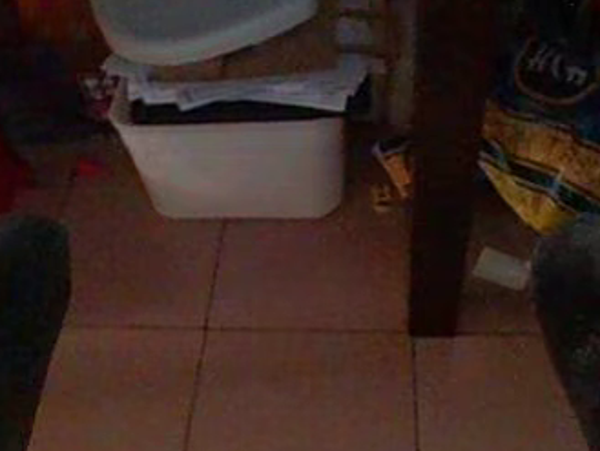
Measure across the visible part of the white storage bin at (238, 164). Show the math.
Real size ≈ 29.5 cm
Edge pixels: (129, 149), (343, 180)
Apparent size = √((343 - 129)² + (180 - 149)²) = 216 px
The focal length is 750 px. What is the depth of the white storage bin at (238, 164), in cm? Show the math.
Distance = focal length · real size / apparent size = 750 · 29.5 / 216 = 102.4 cm
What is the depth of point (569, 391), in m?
0.09
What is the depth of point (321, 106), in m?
0.91
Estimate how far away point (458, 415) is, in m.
0.87
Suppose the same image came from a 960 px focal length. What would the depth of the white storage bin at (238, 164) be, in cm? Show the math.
Distance = focal length · real size / apparent size = 960 · 29.5 / 216 = 131.1 cm
